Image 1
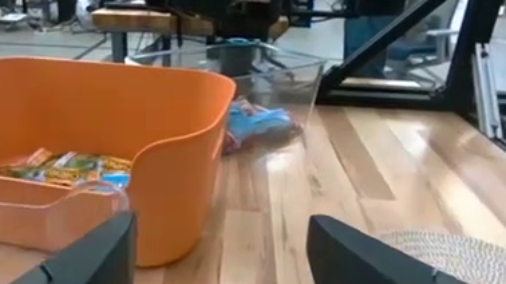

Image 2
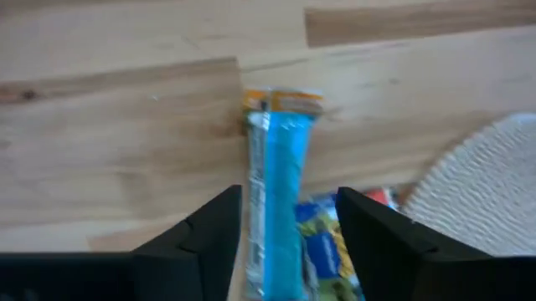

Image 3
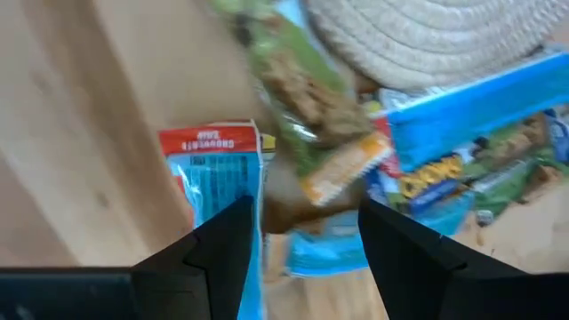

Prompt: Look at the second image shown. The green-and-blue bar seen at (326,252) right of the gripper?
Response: yes

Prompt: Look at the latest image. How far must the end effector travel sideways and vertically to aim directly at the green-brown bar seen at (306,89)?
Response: 0.1 in left; 1.8 in up

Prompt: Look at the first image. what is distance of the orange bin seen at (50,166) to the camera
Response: roughly 17.4 in

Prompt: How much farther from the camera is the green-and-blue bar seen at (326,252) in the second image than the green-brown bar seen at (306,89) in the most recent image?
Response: 2.1 in

